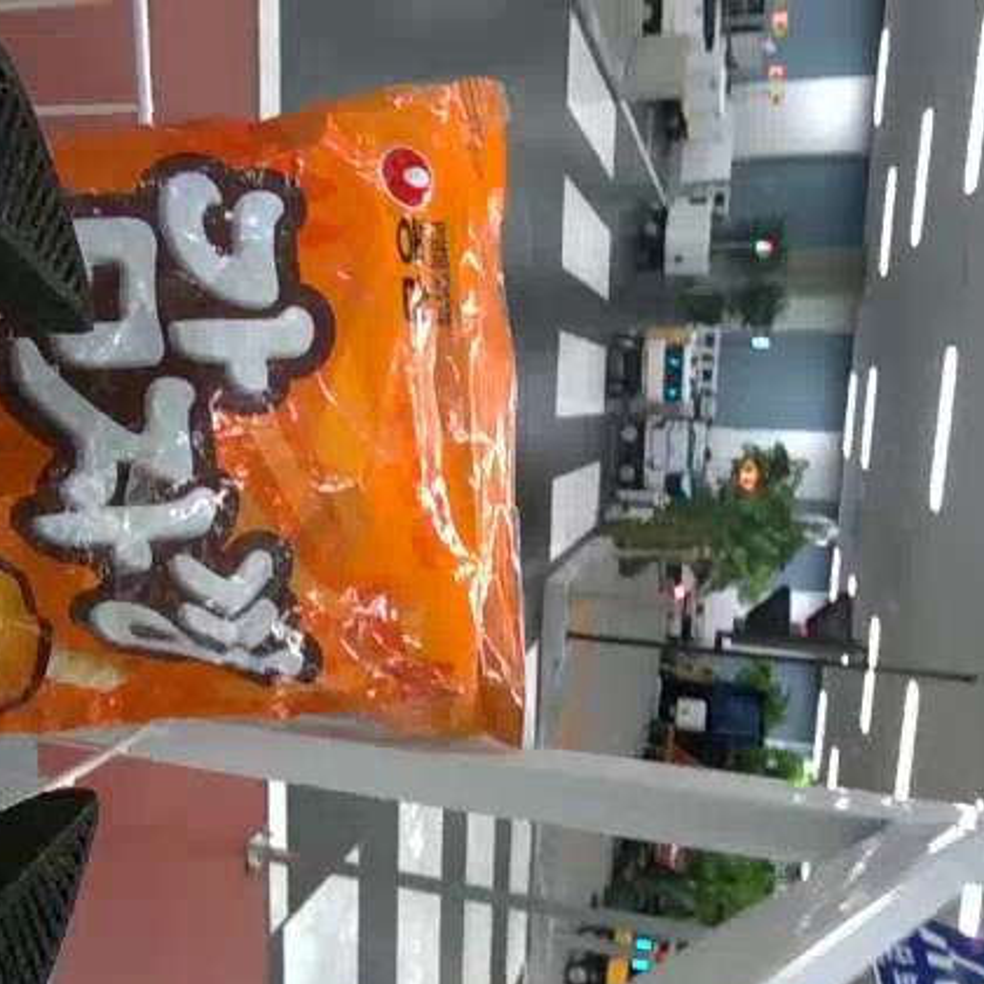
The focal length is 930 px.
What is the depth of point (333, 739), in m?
0.250
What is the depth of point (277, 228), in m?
0.200
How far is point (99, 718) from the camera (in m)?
0.234
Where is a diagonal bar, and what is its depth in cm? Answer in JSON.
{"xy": [732, 964], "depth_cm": 15.6}
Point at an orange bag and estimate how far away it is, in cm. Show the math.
Location: (380, 467)
Edge pixels: (88, 129), (116, 723)
Span in pixels = √((116 - 88)² + (723 - 129)²) = 595 px
True span ≈ 14.0 cm
Distance from the camera = focal length × true span / span in pixels = 930 × 14.0 / 595 = 21.9 cm
